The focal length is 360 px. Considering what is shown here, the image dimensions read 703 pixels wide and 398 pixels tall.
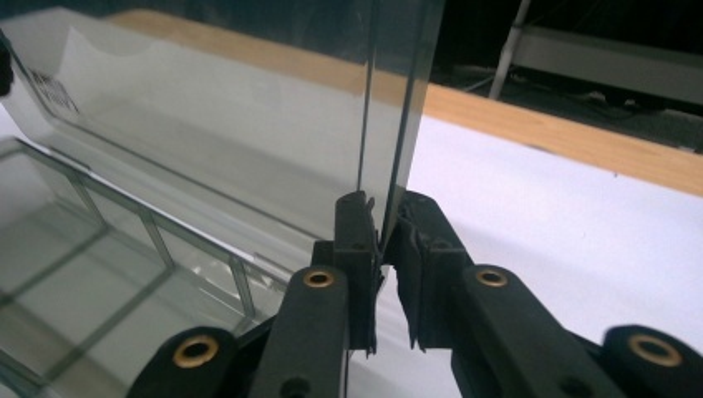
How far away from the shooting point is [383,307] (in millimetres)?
164

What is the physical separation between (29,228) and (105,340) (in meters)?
0.089

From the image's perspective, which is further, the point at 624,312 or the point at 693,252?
the point at 693,252

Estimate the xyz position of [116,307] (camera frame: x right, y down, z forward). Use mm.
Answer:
(-102, 48, 156)

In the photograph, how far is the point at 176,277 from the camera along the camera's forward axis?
6.62 inches

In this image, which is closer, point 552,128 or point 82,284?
point 82,284

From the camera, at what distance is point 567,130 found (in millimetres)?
317

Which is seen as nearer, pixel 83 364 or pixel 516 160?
pixel 83 364

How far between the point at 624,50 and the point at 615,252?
4.827ft

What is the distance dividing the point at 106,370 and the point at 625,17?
1.911 meters

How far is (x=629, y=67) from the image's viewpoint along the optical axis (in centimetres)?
129.1

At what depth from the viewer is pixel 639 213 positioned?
0.216 meters

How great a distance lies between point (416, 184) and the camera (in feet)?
0.742

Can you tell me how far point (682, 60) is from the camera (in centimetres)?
122.3

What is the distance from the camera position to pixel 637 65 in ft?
4.193

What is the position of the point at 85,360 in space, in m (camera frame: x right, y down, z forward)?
(-0.104, 0.063, 0.140)

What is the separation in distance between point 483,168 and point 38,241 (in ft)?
0.843
